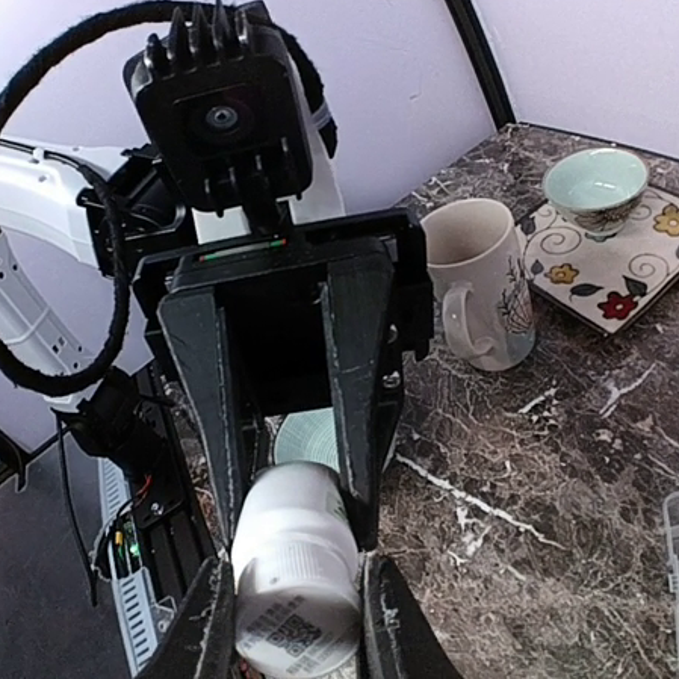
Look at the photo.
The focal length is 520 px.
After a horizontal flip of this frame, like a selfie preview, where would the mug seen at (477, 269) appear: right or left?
Left.
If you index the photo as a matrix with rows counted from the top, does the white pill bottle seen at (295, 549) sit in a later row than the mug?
Yes.
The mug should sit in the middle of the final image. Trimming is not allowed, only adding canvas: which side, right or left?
Right.
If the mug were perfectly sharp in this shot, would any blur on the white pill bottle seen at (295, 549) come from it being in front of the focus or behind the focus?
In front of the focus.
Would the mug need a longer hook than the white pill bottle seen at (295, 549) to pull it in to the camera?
Yes.
